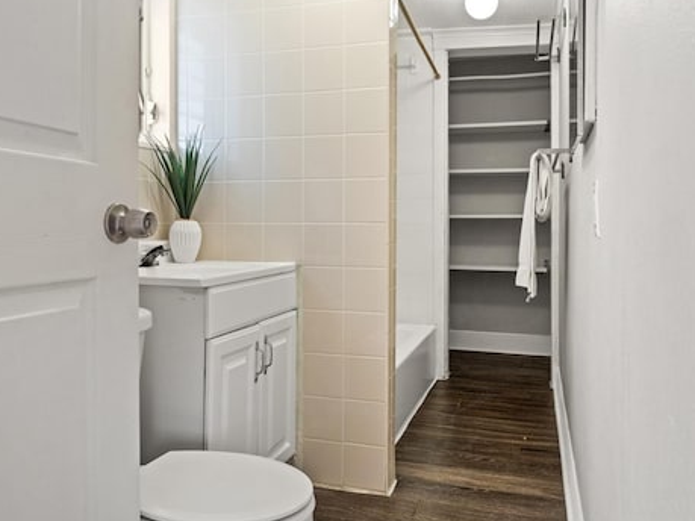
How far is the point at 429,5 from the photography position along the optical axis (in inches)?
145

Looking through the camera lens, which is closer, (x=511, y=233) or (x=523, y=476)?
(x=523, y=476)

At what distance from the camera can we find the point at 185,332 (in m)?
1.78

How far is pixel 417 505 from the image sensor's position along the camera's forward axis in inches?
85.8

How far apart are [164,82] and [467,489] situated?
189 centimetres

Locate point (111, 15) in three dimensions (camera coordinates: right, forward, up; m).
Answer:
(-0.36, 0.99, 0.38)

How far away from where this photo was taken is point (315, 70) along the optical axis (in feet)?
7.39

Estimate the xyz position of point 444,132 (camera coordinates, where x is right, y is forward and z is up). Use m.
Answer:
(0.62, 4.00, 0.81)

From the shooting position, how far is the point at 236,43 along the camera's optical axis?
2.35 metres

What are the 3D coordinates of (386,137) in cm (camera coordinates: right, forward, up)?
(14, 218, 43)

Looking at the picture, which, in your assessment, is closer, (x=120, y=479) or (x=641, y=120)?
(x=641, y=120)

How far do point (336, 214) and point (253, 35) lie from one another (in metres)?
0.73

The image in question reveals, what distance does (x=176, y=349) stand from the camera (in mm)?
1794

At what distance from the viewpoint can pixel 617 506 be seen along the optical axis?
3.46ft

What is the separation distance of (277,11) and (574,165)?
128 cm

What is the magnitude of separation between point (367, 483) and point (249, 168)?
4.02 ft

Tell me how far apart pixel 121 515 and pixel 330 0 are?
179 cm

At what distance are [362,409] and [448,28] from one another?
110 inches

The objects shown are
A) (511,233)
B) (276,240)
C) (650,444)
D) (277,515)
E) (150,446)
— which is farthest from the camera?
(511,233)

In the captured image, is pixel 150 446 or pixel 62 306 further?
pixel 150 446

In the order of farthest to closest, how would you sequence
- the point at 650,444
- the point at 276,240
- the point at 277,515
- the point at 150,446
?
the point at 276,240 > the point at 150,446 > the point at 277,515 > the point at 650,444

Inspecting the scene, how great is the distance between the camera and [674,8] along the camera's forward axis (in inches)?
24.5

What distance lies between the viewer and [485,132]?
4.71 m
